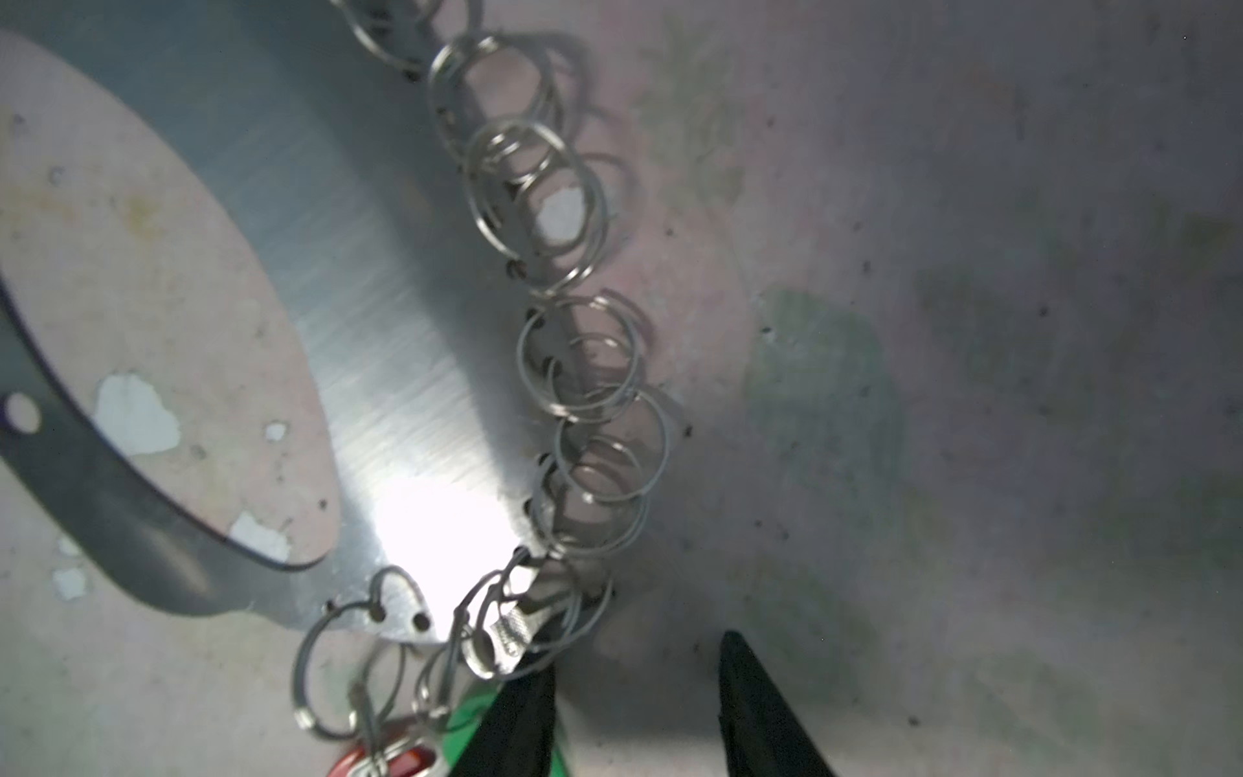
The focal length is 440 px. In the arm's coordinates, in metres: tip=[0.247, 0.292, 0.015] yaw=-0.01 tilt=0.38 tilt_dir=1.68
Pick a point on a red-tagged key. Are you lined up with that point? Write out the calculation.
Red-tagged key: at (416, 754)
Where the gripper would land: (628, 647)
Offset right in the image ≈ -0.049 m
Offset up in the image ≈ -0.023 m
Image right, in the arm's axes = (cos(yaw), sin(yaw)) = (cos(-0.01), sin(-0.01)) = (1.000, -0.010)
Image up, in the arm's axes = (-sin(yaw), cos(yaw)) = (0.010, 1.000)
Move = offset right × image right + offset up × image up = -0.049 × (1.000, -0.010) + (-0.023) × (0.010, 1.000) = (-0.049, -0.023) m
Target = tip + move = (0.247, 0.292) + (-0.049, -0.023) = (0.198, 0.269) m
Distance to move = √((-0.049)² + (-0.023)²) = 0.054 m
Lined up (within 0.02 m)? 0.054 ≥ 0.02, so no
